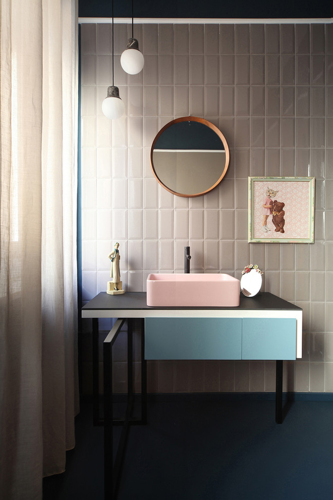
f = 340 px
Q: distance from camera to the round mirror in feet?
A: around 7.5 feet
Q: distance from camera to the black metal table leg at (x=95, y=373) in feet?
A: around 6.8 feet
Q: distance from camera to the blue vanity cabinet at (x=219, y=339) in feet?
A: around 5.8 feet
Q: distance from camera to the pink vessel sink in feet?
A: around 6.0 feet
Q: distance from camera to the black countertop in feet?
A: around 6.3 feet
